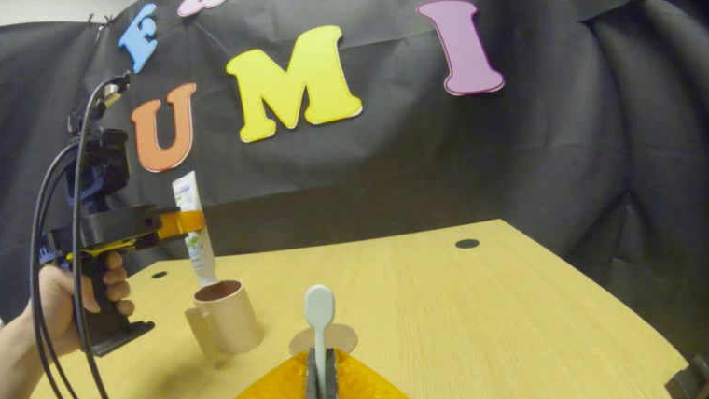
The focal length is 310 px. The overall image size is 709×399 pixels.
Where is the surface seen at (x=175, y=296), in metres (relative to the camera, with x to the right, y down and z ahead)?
(-0.386, 0.236, 0.537)

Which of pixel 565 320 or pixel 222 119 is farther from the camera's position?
pixel 222 119

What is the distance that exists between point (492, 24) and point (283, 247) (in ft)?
2.992

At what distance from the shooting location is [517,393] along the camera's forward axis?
18.5cm

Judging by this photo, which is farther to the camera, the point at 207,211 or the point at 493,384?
the point at 207,211

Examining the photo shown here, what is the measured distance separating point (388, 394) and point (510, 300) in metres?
0.342

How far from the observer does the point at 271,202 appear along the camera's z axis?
804 mm

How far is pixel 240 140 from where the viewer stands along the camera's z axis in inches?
31.34

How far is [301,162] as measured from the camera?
2.536 ft

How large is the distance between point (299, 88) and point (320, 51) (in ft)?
0.433

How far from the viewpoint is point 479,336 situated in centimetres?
29.4

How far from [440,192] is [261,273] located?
48.5cm

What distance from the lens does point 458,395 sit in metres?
0.207

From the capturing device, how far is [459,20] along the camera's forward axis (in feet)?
1.957

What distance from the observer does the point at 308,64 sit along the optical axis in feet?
2.409

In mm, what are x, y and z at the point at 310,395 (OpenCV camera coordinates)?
(-15, 84, 90)

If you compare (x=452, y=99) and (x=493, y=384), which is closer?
(x=493, y=384)
